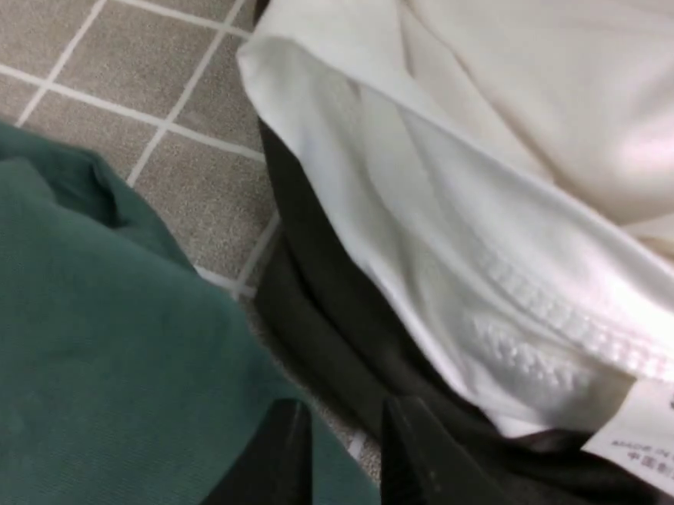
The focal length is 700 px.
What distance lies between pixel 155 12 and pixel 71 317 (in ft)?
0.387

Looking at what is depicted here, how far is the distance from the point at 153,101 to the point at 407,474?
0.586 ft

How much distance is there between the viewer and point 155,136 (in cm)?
22.7

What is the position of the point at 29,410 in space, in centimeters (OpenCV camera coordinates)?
(-8.5, 4.4, 19.0)

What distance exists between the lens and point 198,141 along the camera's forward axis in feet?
0.730

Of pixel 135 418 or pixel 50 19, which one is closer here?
pixel 135 418

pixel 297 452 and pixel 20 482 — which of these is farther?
pixel 20 482

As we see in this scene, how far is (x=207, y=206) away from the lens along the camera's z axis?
211 mm

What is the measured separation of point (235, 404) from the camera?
7.19 inches

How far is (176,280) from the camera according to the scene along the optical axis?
19.5cm

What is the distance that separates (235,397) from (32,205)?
0.298 feet

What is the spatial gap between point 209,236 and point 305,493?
0.118 metres

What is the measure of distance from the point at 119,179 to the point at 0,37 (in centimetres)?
9.4

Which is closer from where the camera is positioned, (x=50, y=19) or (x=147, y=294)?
(x=147, y=294)

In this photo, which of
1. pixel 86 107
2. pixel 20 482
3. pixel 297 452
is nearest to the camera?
pixel 297 452

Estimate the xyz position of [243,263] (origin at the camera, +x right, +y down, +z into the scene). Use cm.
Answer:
(-2.7, 0.3, 20.1)

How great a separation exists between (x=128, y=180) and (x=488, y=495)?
170 mm

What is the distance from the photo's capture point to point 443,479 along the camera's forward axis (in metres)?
0.087

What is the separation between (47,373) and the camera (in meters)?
0.194

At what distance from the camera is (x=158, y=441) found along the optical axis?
18.1 centimetres

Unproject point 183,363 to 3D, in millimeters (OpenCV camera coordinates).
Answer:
(-42, 30, 188)

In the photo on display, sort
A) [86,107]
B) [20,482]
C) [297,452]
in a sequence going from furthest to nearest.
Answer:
[86,107]
[20,482]
[297,452]

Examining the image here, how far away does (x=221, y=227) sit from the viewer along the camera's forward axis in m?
0.207
